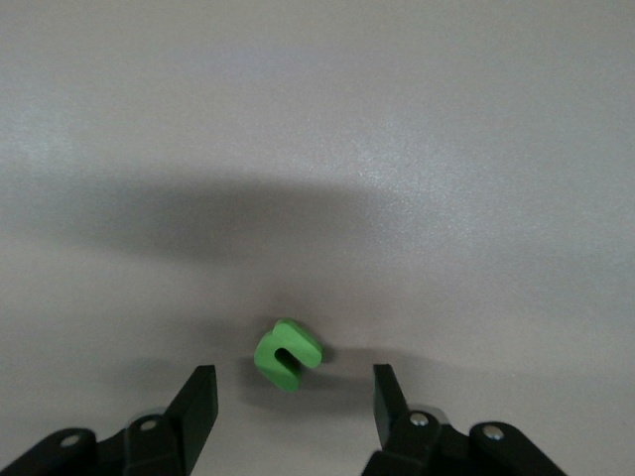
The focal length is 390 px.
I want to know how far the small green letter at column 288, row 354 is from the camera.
About 0.166 meters
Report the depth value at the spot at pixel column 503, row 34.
About 0.154 meters
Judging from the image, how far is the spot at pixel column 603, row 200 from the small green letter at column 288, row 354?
About 0.148 meters
